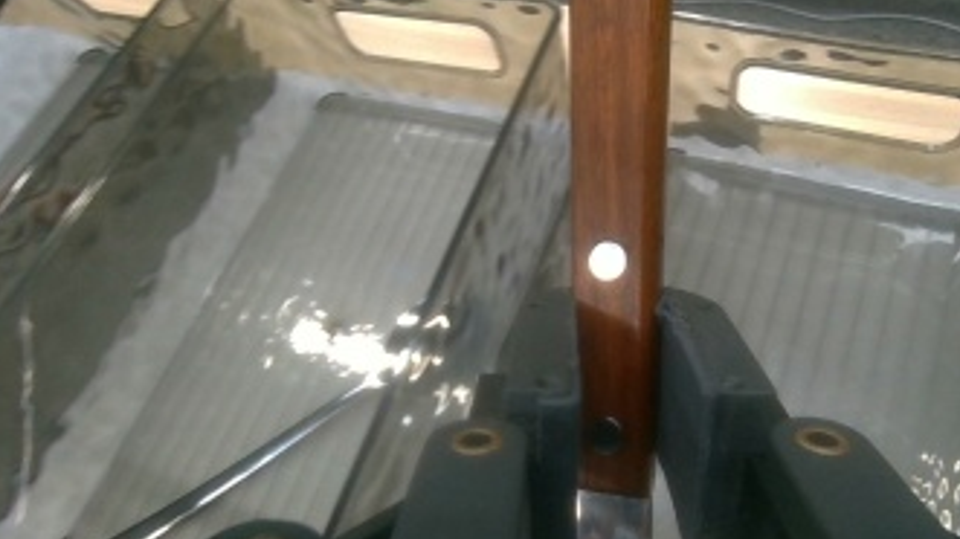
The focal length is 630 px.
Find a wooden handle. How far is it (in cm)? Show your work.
Location: (616, 114)
Opposite edges: (576, 219), (660, 222)
Size in pixels = sqrt((660 - 576)^2 + (222 - 219)^2) = 84 px
True size: about 1.1 cm
Distance = focal length * true size / size in pixels = 630 * 1.1 / 84 = 8.2 cm
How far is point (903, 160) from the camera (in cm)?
24.9
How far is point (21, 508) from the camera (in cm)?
26.9
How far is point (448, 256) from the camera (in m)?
0.20
